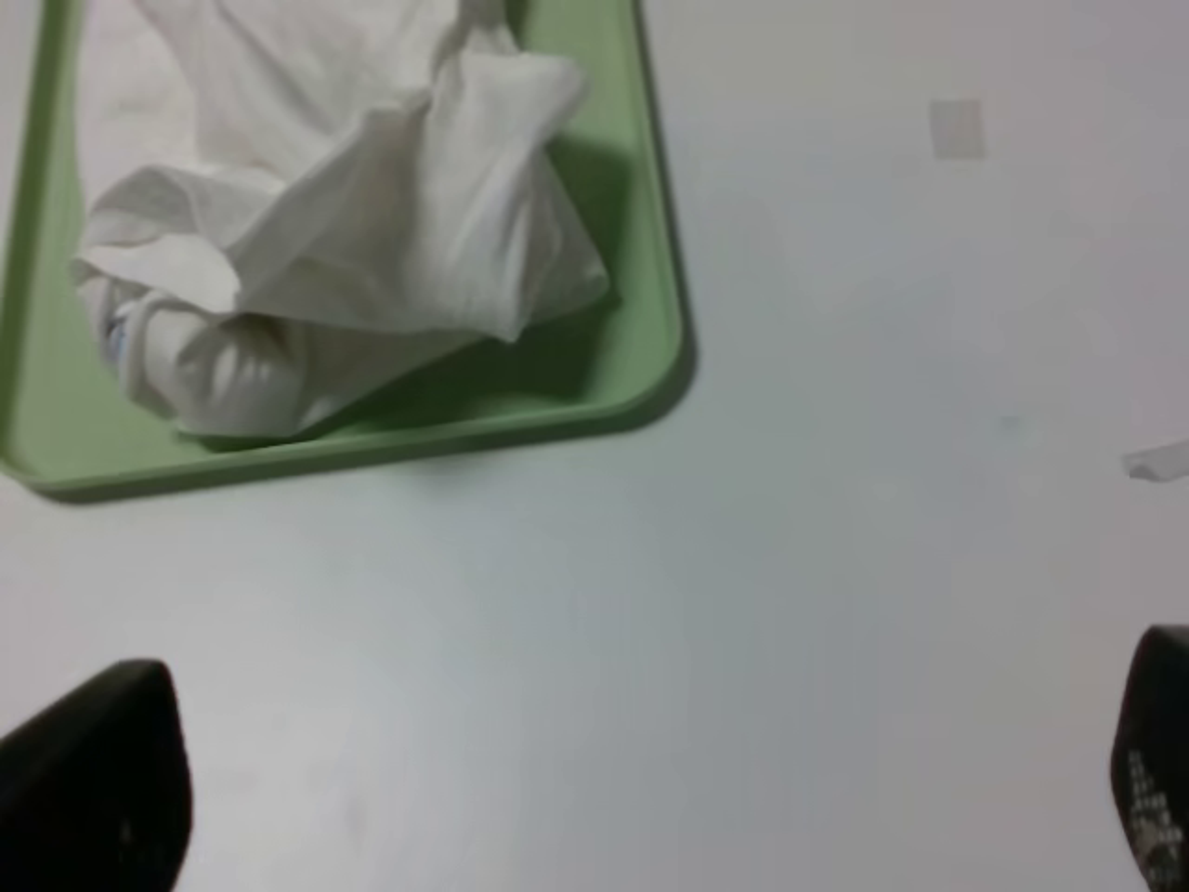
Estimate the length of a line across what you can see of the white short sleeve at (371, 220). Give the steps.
True size ≈ 15.8 cm
Edge pixels: (86, 220), (580, 220)
Size in pixels = 580 - 86 = 494 px
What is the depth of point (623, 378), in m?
0.410
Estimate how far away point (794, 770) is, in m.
0.357
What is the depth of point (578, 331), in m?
0.416
